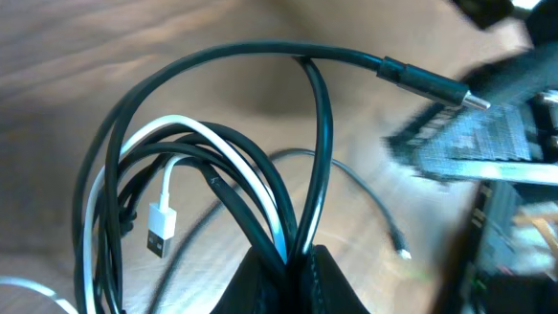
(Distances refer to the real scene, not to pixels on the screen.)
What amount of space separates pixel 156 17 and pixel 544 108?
0.274m

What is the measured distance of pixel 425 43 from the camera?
1.570 ft

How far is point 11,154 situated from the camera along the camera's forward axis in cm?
19.2

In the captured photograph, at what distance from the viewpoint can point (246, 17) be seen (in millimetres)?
310

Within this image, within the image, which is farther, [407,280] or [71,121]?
[407,280]

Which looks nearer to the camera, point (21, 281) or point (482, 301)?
point (21, 281)

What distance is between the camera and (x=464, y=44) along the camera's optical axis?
550 millimetres

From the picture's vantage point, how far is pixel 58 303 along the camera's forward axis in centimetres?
18.5

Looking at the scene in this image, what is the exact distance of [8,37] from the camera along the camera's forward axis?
20.7 centimetres

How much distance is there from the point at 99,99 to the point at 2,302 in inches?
5.21

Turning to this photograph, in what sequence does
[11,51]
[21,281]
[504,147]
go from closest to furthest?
[504,147]
[21,281]
[11,51]

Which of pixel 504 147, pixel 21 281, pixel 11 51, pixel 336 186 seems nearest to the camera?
pixel 504 147

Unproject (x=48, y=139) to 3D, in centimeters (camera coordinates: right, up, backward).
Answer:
(-14.9, 1.1, -20.3)

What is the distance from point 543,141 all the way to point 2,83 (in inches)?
11.92

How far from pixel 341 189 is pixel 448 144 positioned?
0.174 m

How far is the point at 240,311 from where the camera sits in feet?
0.200

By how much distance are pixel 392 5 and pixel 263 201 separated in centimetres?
47.3

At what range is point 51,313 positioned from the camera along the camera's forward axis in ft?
0.598

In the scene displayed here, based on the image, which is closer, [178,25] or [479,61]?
[178,25]

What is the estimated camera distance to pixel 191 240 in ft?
0.758

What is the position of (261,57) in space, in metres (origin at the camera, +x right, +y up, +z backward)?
(-0.017, 0.098, -0.307)

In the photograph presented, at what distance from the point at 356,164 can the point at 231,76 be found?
159 mm

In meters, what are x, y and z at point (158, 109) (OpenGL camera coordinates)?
(-0.093, 0.037, -0.244)
